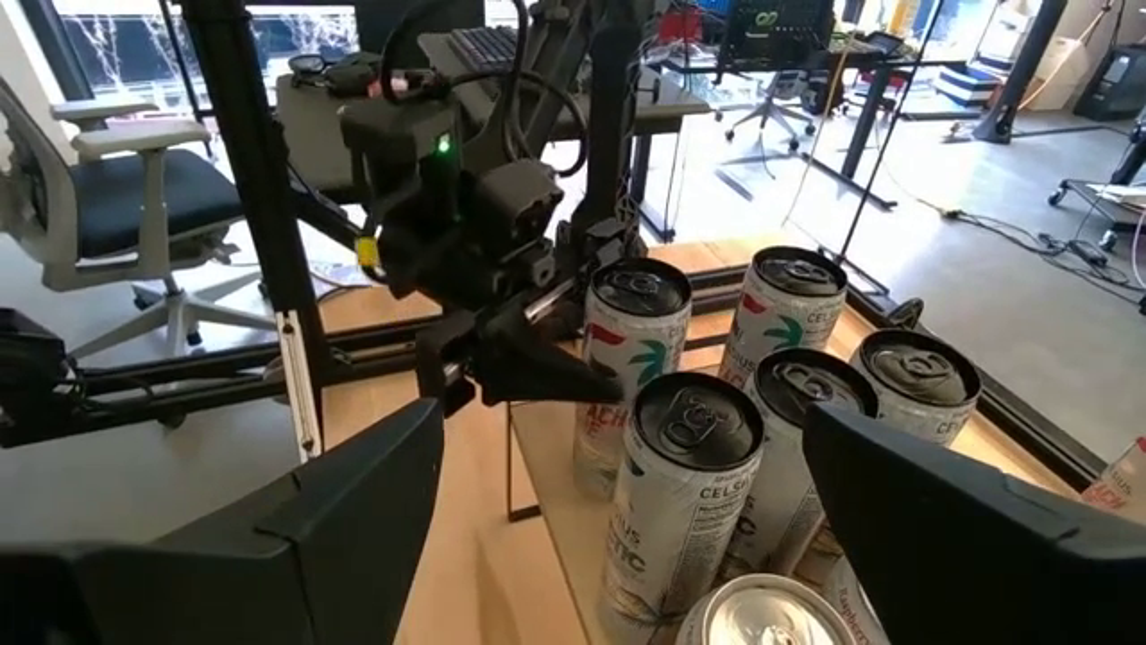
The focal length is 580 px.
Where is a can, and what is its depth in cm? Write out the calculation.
Pixel: (693, 436)
Edge pixels: (615, 500), (735, 521)
Apparent size = √((735 − 615)² + (521 − 500)²) = 122 px
Real size ≈ 5.1 cm
Distance = focal length × real size / apparent size = 580 × 5.1 / 122 = 24.2 cm
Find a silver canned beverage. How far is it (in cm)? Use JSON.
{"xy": [921, 375], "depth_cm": 26.8}
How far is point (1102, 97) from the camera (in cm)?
473.2
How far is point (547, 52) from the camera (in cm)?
44.9
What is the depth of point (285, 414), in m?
1.688
